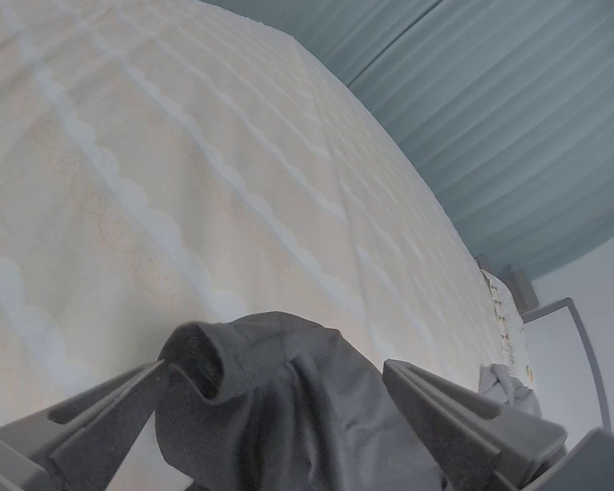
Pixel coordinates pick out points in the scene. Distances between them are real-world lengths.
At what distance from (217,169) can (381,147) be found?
58.2 cm

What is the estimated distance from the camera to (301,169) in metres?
0.237

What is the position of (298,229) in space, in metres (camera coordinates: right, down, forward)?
(-0.006, -0.013, 0.188)

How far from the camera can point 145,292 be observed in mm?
90

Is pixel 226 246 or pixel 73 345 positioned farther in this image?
pixel 226 246

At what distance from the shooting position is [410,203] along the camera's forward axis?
0.528 m

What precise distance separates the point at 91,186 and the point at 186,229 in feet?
0.193

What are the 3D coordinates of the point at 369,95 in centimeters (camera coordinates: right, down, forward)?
(35.4, -79.1, 111.7)

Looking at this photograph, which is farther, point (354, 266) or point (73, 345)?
point (354, 266)

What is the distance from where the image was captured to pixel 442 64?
2.978 ft

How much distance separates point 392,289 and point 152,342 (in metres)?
0.237

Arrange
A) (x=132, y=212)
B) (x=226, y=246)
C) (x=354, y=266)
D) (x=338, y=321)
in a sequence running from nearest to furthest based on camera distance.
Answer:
(x=132, y=212) < (x=226, y=246) < (x=338, y=321) < (x=354, y=266)

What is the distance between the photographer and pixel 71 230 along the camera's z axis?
0.075m

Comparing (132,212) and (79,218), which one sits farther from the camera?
(132,212)

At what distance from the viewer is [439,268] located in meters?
0.460

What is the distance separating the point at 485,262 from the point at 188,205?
1.786 meters

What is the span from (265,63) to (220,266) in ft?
1.374

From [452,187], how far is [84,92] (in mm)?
1511

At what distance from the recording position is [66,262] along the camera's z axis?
69 millimetres

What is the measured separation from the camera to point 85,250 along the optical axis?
0.077 metres

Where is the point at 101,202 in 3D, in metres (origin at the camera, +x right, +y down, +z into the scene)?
(-0.104, -0.023, 0.091)

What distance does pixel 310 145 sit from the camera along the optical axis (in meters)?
0.283

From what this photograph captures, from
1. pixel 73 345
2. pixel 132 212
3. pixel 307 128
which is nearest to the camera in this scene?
pixel 73 345
